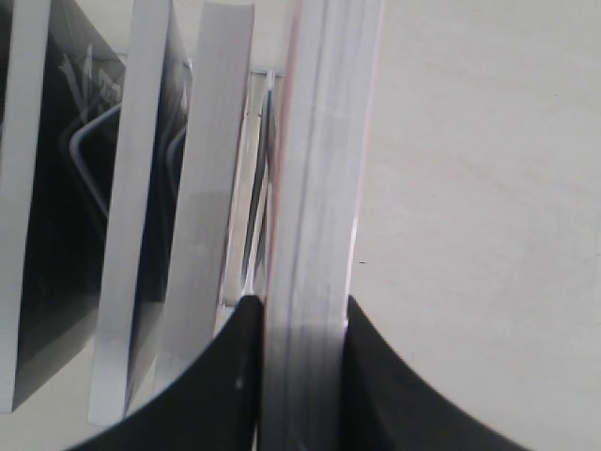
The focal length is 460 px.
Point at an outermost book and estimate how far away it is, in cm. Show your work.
Location: (324, 169)
Edge pixels: (277, 220), (355, 228)
Size in pixels = sqrt((355 - 277)^2 + (228 - 220)^2) = 78 px
Physical size ≈ 1.5 cm
Distance = focal length * physical size / size in pixels = 460 * 1.5 / 78 = 8.8 cm
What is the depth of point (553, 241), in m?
0.385
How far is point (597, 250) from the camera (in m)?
0.388
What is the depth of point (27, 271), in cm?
15.8
